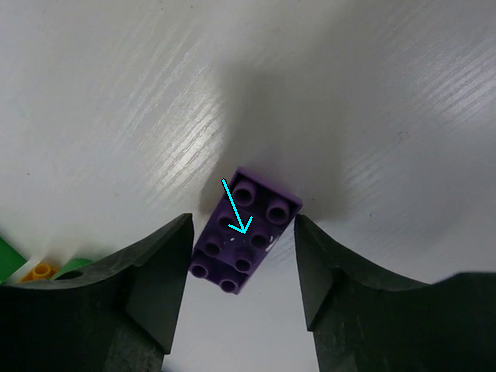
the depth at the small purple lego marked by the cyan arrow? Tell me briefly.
Maybe 5.4 in.
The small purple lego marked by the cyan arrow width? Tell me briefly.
Roughly 1.2 in.
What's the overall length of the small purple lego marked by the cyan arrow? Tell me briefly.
2.1 in.
